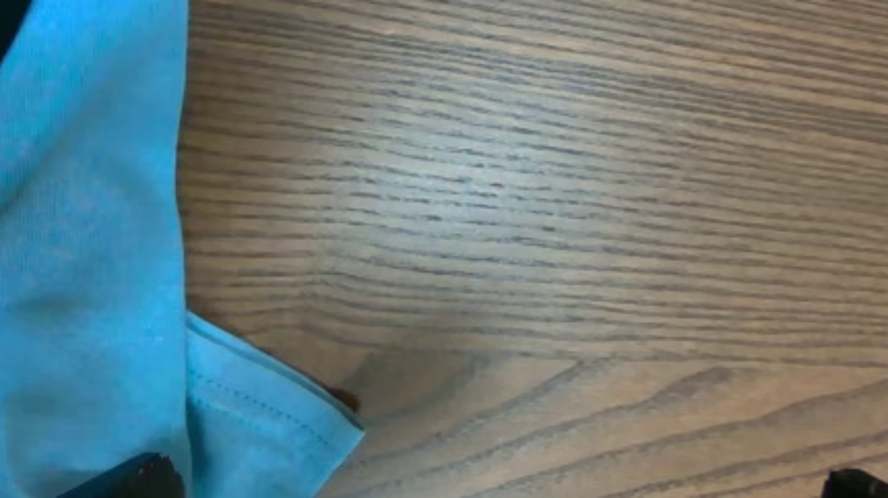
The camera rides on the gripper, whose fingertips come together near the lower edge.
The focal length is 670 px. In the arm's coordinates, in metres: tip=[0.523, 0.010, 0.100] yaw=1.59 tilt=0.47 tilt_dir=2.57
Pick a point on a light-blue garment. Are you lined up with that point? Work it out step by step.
Light-blue garment: pixel (69, 375)
Where the gripper would land: (403, 344)
Offset right in the image ≈ -0.083 m
Offset up in the image ≈ 0.000 m
Image right, in the arm's axes = (cos(yaw), sin(yaw)) = (cos(1.59), sin(1.59)) = (-0.019, 1.000)
Image up, in the arm's axes = (-sin(yaw), cos(yaw)) = (-1.000, -0.019)
Move = offset right * image right + offset up * image up = -0.083 * (-0.019, 1.000) + 0.000 * (-1.000, -0.019) = (0.002, -0.083) m
New position = tip + move = (0.523, 0.010) + (0.002, -0.083) = (0.525, -0.073) m
Length of the move = sqrt(0.002^2 + (-0.083)^2) = 0.083 m
Lined up (within 0.02 m)? 0.083 >= 0.02, so no
